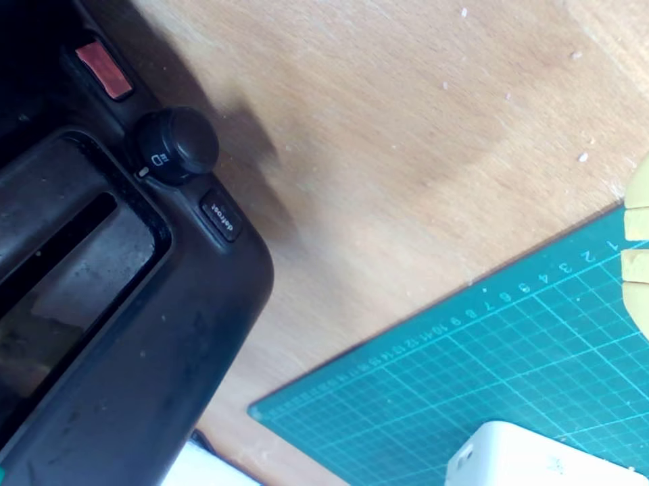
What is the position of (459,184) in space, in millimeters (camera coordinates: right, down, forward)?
(77, -33, 285)

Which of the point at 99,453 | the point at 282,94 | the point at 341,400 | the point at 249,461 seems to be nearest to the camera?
the point at 99,453

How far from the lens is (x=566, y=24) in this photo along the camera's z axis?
0.218m

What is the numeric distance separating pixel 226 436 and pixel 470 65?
51.4 cm

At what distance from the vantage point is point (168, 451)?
23.8cm

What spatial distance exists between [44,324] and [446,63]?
21.1cm

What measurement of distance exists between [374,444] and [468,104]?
363 mm

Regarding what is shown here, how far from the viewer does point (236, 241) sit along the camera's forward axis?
29.5 centimetres

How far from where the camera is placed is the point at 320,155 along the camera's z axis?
0.305 m

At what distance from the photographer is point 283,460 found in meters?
0.595

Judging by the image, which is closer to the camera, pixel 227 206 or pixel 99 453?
pixel 99 453

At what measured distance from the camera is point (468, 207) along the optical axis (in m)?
0.292

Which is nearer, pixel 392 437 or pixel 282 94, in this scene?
pixel 282 94

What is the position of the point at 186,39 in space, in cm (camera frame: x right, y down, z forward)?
(-7.6, -11.3, 28.7)

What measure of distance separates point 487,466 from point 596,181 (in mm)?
240

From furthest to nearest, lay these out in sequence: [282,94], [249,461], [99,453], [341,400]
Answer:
[249,461]
[341,400]
[282,94]
[99,453]

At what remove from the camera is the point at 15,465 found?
179 millimetres

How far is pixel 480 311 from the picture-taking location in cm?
33.8

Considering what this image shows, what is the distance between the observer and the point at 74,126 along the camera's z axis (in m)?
0.229

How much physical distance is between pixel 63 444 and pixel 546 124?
254 mm

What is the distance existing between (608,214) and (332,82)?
0.536 ft

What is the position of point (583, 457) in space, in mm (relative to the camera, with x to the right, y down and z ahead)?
(205, 170, 391)

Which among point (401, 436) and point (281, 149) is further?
point (401, 436)
